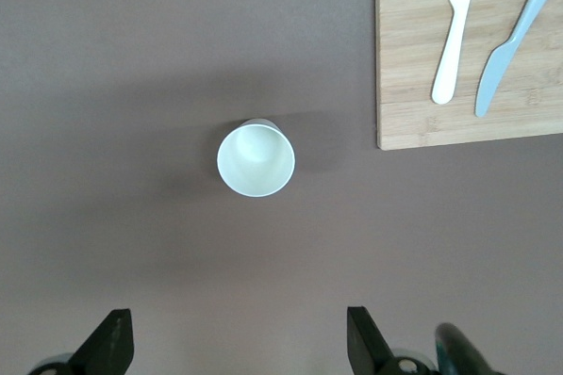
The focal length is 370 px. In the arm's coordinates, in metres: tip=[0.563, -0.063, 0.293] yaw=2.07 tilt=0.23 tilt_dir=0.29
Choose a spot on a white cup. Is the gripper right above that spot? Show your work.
White cup: at (256, 155)
Spot straight below the gripper: (263, 148)
Offset right in the picture ≈ -0.008 m
Offset up in the picture ≈ -0.009 m
Picture right, in the arm's axes = (cos(yaw), sin(yaw)) = (cos(2.07), sin(2.07)) = (-0.479, 0.878)
Picture up, in the arm's axes = (-sin(yaw), cos(yaw)) = (-0.878, -0.479)
Move = offset right × picture right + offset up × picture up = -0.008 × (-0.479, 0.878) + (-0.009) × (-0.878, -0.479) = (0.012, -0.003) m
Goal = tip + move = (0.563, -0.063) + (0.012, -0.003) = (0.575, -0.066) m
Length of the move = √(0.012² + (-0.003)²) = 0.012 m
Lined up (within 0.02 m)? 0.012 < 0.02, so yes
